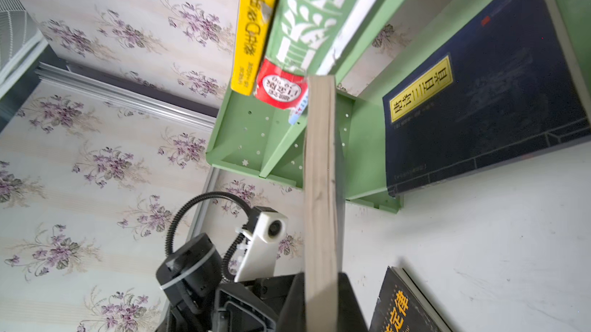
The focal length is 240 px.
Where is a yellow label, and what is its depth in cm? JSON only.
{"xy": [438, 77], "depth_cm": 26.1}
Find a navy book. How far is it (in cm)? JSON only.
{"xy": [493, 102], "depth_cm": 19.6}
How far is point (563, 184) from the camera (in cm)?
24.8
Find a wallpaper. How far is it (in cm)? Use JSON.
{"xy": [81, 182], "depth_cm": 69.2}
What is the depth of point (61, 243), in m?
0.631
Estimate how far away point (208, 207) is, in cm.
79.2
